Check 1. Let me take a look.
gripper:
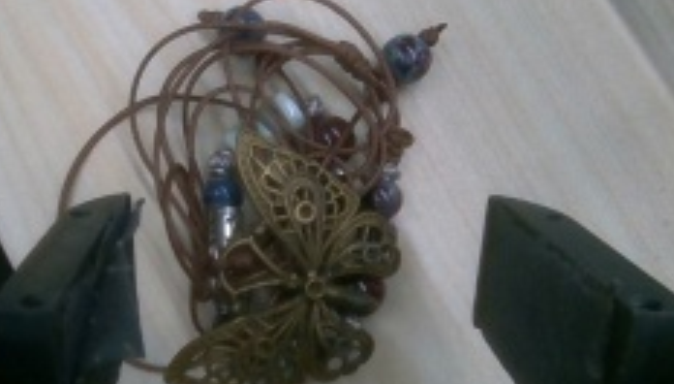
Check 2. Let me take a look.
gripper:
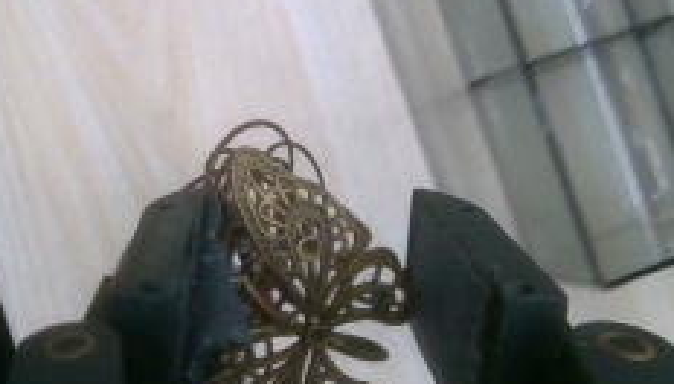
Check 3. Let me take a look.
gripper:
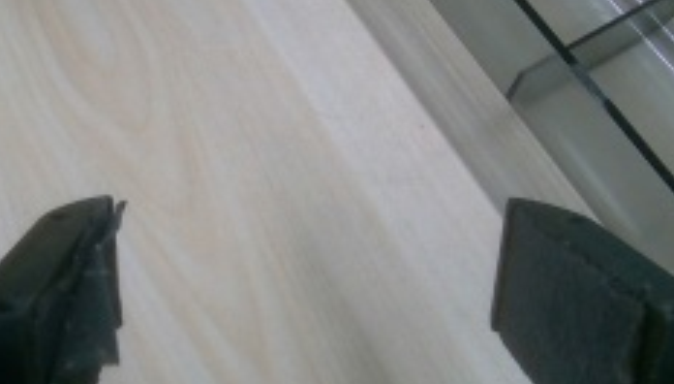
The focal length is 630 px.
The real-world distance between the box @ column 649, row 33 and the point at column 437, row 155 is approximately 7.1cm.
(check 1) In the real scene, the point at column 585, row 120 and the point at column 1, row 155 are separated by 12.2cm, point to point.
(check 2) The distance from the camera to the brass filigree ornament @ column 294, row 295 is 10.1cm.
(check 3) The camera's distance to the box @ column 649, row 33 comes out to 19.3cm.
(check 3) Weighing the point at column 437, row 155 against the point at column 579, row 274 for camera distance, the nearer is the point at column 579, row 274.
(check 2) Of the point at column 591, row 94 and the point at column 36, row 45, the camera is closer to the point at column 36, row 45.
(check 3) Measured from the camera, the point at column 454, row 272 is 17.1cm away.
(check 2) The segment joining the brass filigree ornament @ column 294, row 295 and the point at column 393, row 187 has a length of 10.8cm.
